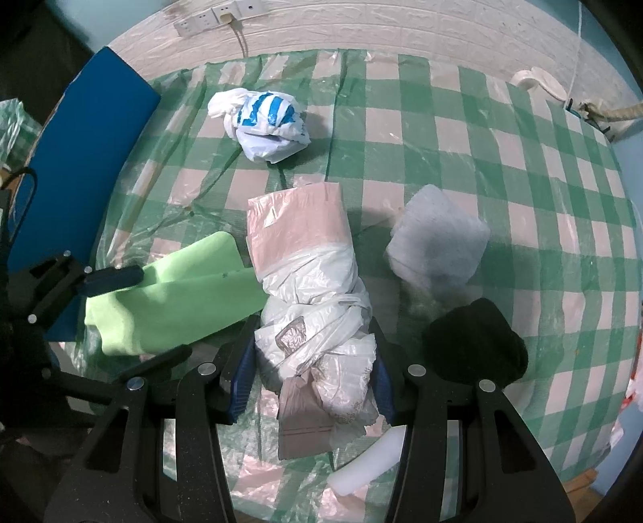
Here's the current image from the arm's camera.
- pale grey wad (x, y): <438, 241>
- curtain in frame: Nope.
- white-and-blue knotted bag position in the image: <261, 120>
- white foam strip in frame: Yep.
